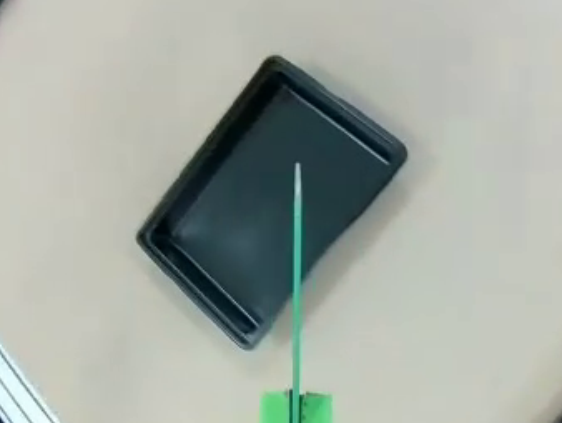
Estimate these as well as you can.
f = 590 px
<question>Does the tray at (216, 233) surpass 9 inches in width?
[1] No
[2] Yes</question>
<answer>1</answer>
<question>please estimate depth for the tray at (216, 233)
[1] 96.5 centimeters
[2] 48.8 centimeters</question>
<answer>2</answer>
